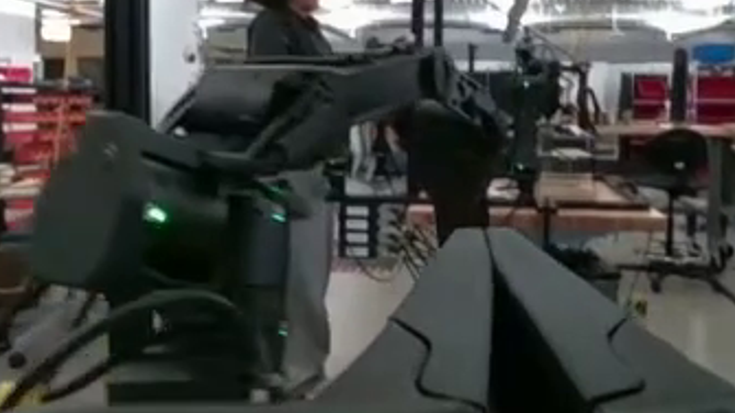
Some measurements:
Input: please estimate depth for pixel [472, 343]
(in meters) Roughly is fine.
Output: Depth: 0.07 m.
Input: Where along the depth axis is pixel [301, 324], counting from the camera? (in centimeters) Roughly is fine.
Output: Approximately 243 cm.
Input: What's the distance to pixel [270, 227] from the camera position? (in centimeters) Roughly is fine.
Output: 38 cm or so.
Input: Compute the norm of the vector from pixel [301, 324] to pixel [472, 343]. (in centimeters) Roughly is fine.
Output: About 240 cm.
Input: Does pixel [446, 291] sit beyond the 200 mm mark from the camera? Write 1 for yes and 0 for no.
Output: 0
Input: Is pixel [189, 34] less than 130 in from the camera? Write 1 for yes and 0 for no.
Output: 0
